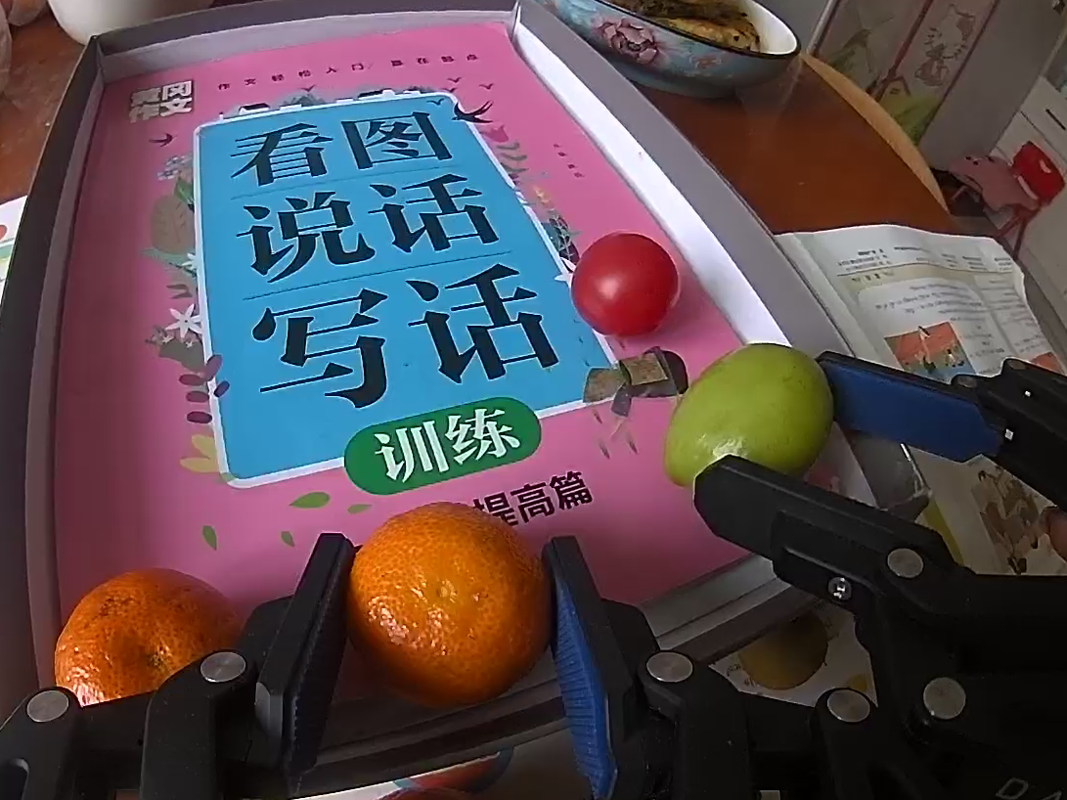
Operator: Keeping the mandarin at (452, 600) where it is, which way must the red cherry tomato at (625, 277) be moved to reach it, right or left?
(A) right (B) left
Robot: B
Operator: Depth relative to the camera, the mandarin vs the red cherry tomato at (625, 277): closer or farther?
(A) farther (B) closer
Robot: B
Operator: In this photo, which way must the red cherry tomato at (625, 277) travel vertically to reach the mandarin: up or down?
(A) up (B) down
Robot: B
